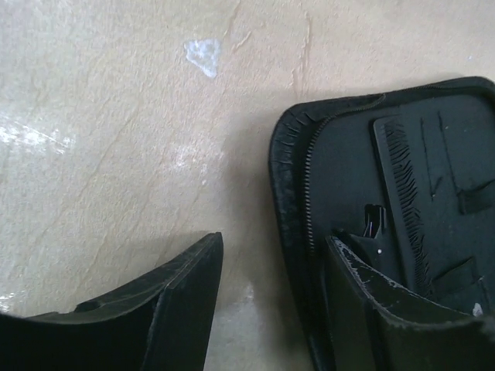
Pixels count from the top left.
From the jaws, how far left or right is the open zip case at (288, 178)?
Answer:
7 mm right
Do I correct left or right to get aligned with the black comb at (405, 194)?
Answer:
right
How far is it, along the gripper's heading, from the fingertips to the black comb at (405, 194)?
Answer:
47 mm
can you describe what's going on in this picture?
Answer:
a black zip case lies open on a worn, light tan surface, with a comb and some other small dark items inside. two dark gripper fingers reach in from the bottom, and one of them is over the case's edge.
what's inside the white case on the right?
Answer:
the case is actually black, and it holds a dark comb and a few other small dark items.
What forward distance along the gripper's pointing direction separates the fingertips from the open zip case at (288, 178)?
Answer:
25 mm
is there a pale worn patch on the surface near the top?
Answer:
yes, there's a small whitish patch on the tan surface near the top.
